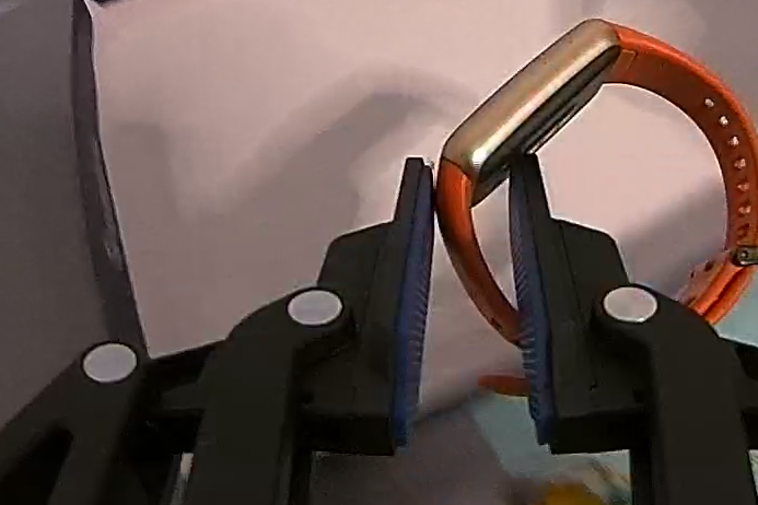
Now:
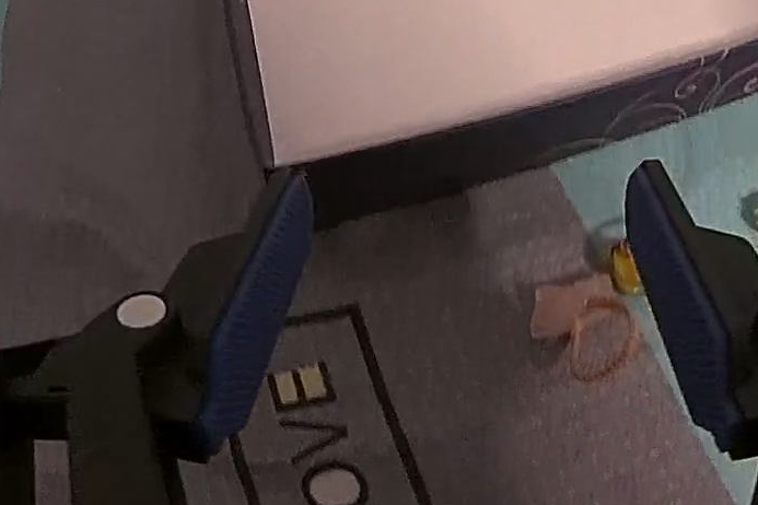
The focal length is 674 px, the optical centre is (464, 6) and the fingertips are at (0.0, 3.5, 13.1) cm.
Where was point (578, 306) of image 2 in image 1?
out of view
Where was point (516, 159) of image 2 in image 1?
[434, 401]
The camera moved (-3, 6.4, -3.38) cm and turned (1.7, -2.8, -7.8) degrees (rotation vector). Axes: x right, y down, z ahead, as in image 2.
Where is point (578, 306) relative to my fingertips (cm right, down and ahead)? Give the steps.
Same point in image 1: out of view, so can't triangulate
Estimated depth: about 15.4 cm
Right of the camera: about 2.8 cm
Down from the camera: about 7.5 cm
From the fingertips = (right, down, depth) - fingertips = (2.8, 7.5, 15.4) - (0.0, 3.5, 13.1) = (2.8, 4.0, 2.3) cm
Between the fingers? no
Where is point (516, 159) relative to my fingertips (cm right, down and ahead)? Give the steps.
Same point in image 1: (434, 401)
Lens distortion: too large to triangulate
Estimated depth: about 17.3 cm
Right of the camera = (x - centre x) * depth / focal length = (516 - 464) * 17.3 / 674 = 1.3 cm
Down from the camera = (y - centre y) * depth / focal length = (159 - 6) * 17.3 / 674 = 3.9 cm
From the fingertips = (right, down, depth) - fingertips = (1.3, 3.9, 17.3) - (0.0, 3.5, 13.1) = (1.3, 0.4, 4.2) cm
Between the fingers? no
